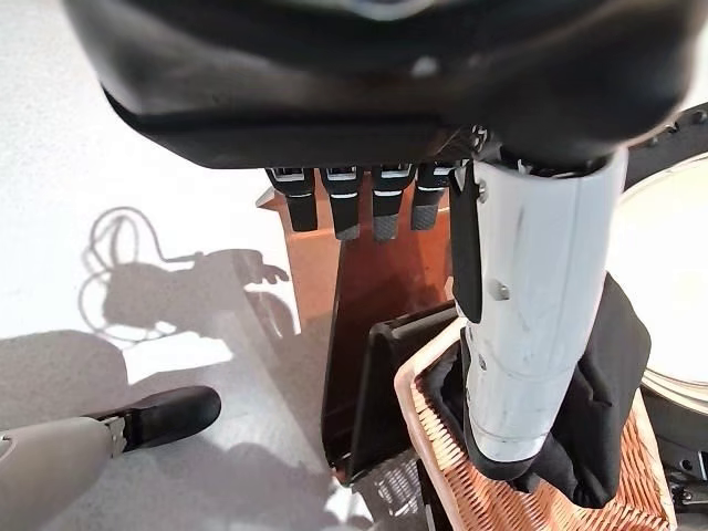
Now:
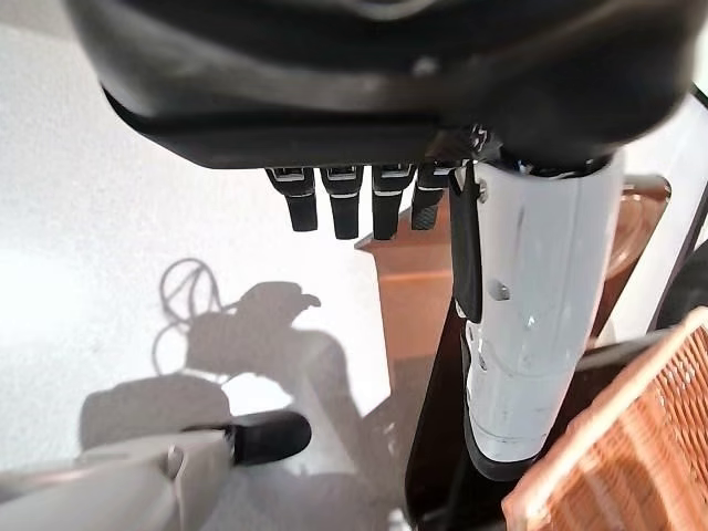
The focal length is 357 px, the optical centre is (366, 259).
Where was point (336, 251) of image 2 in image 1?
[234, 212]
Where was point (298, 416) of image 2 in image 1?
[205, 389]
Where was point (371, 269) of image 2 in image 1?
[278, 227]
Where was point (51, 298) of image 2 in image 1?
out of view
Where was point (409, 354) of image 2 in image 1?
[320, 311]
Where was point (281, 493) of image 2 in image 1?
[194, 464]
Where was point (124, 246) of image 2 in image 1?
out of view
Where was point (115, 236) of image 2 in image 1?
out of view
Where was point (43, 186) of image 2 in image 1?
out of view
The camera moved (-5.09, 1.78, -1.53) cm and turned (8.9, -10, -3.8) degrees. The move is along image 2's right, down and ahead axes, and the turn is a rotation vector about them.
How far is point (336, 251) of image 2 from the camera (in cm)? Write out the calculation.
Match in image 1: (234, 212)
Lens distortion: small
With the camera's turn undone = (234, 212) rotated by (-8.9, 10, 3.8) degrees = (304, 263)
Parallax in x = 304 - 336 = -32 px
Pixels from centre = 304 - 366 = -62 px
Depth = (focal length × move right - pixels from centre × move ahead) / parallax = (357 × (-5.09) - (-62) × (-1.53)) / (-32) = (-1817.13 - 94.86) / (-32) = -1911.99 / (-32) = 59.7 cm
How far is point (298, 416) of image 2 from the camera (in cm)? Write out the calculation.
Match in image 1: (205, 389)
Lens distortion: small
With the camera's turn undone = (205, 389) rotated by (-8.9, 10, 3.8) degrees = (257, 436)
Parallax in x = 257 - 298 = -41 px
Pixels from centre = 257 - 366 = -109 px
Depth = (focal length × move right - pixels from centre × move ahead) / parallax = (357 × (-5.09) - (-109) × (-1.53)) / (-41) = (-1817.13 - 166.77) / (-41) = -1983.9 / (-41) = 48.4 cm
